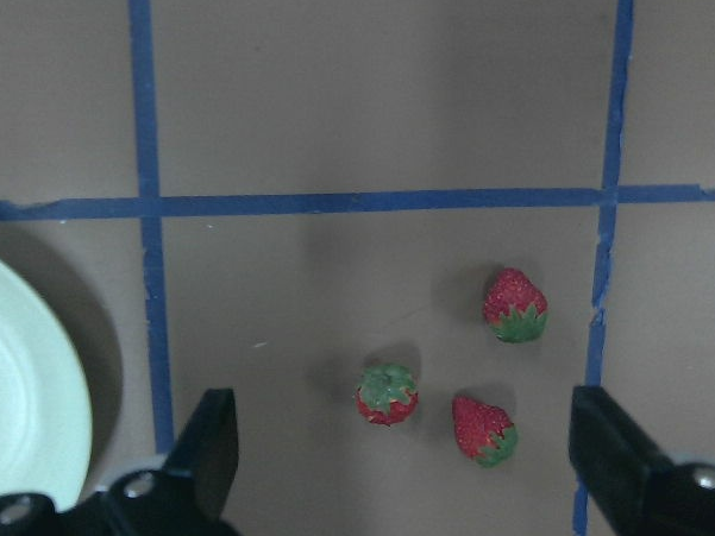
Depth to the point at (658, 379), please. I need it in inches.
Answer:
Looks like 12.8 inches.
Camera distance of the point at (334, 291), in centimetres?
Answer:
28.9 centimetres, roughly.
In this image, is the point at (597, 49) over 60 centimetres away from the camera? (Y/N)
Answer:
N
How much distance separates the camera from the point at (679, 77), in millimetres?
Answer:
Maybe 292 millimetres.
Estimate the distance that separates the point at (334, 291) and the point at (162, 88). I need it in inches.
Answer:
They're about 5.0 inches apart.
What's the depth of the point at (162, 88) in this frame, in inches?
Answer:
Around 10.2 inches.
